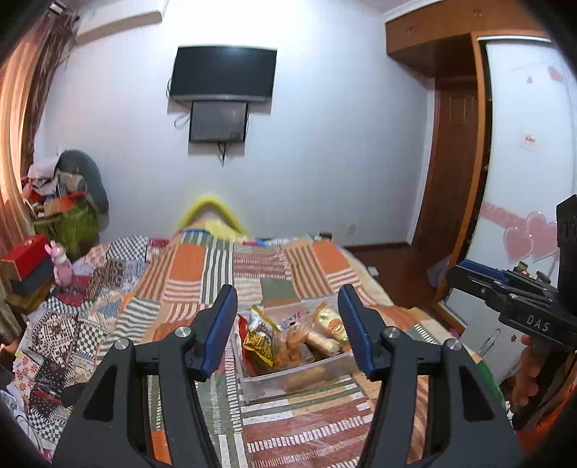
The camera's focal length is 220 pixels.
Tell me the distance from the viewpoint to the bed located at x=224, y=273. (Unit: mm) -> It's roughly 687 mm from the lens.
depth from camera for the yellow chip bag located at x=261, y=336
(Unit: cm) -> Around 29.9 cm.
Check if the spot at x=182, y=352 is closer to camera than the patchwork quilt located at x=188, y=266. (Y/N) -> Y
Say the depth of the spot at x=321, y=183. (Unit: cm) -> About 178.1 cm.
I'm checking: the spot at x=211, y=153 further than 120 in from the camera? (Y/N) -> N
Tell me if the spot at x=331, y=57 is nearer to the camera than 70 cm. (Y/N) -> N
